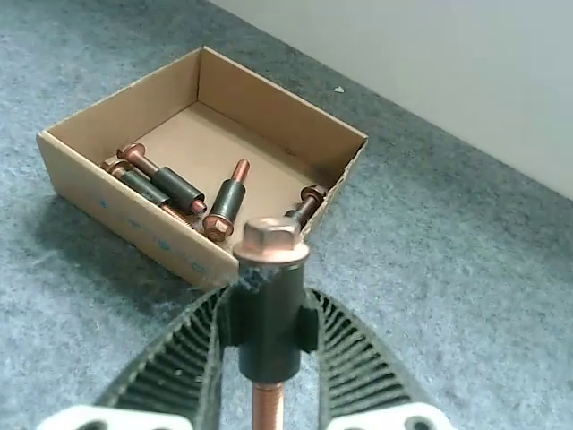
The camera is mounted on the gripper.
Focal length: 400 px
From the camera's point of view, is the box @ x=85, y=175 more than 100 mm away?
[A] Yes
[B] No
A
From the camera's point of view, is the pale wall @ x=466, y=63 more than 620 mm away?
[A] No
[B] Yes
A
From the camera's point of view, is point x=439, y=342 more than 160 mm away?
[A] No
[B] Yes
B
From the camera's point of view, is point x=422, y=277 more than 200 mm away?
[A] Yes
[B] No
A
